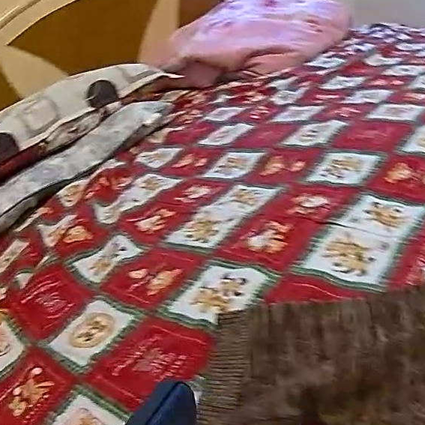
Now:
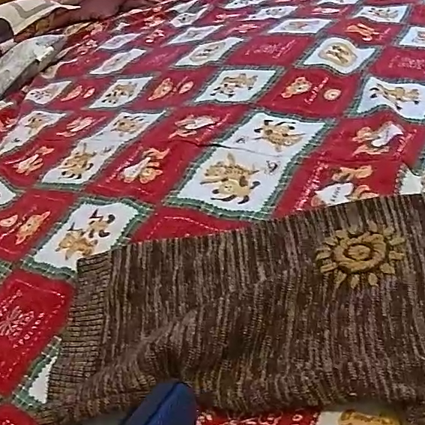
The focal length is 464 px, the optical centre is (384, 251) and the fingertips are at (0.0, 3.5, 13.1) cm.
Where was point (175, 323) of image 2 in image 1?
[310, 370]
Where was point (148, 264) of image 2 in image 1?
[282, 321]
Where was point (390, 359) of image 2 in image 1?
out of view
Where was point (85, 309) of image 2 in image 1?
[226, 354]
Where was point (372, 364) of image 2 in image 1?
out of view
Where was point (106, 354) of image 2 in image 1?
[248, 392]
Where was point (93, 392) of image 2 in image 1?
[239, 420]
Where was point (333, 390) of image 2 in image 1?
out of view
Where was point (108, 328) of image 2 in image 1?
[248, 371]
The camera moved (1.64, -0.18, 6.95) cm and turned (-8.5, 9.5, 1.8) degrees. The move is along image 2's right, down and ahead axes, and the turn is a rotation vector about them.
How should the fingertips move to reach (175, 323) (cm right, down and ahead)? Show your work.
In image 1: (310, 370)
Lens distortion: too large to triangulate
Estimated depth ≈ 22.2 cm
Right of the camera ≈ -10.9 cm
Down from the camera ≈ 3.7 cm
From the fingertips = (right, down, depth) - fingertips = (-10.9, 3.7, 22.2) - (0.0, 3.5, 13.1) = (-10.9, 0.2, 9.1) cm
Between the fingers? no
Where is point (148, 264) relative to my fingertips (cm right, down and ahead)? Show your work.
In image 1: (282, 321)
Lens distortion: too large to triangulate
Estimated depth ≈ 27.8 cm
Right of the camera ≈ -15.6 cm
Down from the camera ≈ 0.8 cm
From the fingertips = (right, down, depth) - fingertips = (-15.6, 0.8, 27.8) - (0.0, 3.5, 13.1) = (-15.6, -2.7, 14.7) cm
Between the fingers? no
